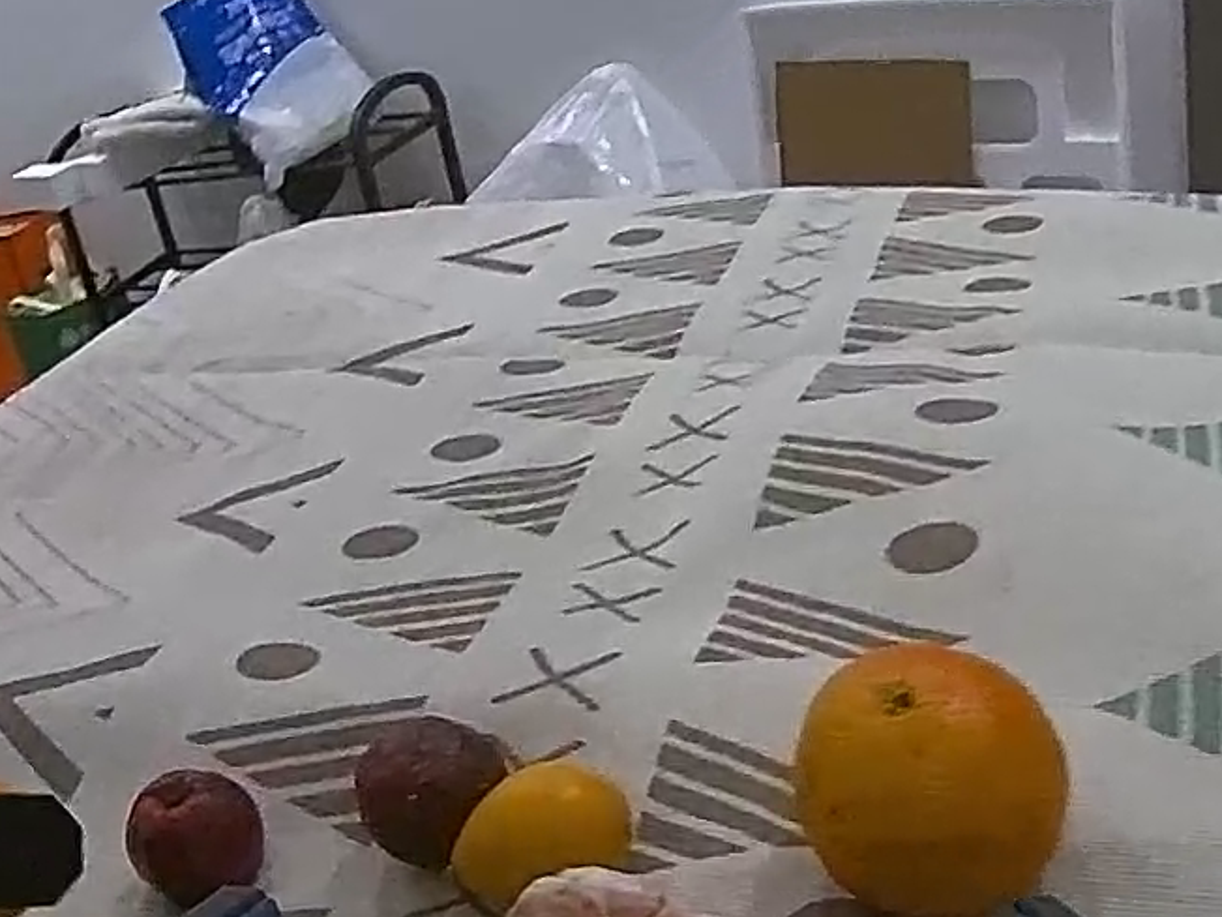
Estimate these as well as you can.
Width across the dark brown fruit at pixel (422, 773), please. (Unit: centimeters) Roughly 2.1 centimeters.
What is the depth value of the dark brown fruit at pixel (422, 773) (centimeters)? Roughly 22.6 centimeters.
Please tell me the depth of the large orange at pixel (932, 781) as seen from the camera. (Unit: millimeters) Roughly 191 millimeters.
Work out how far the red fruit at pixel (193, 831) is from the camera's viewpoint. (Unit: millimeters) Roughly 230 millimeters.
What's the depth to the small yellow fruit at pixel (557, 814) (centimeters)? Roughly 21.3 centimeters.
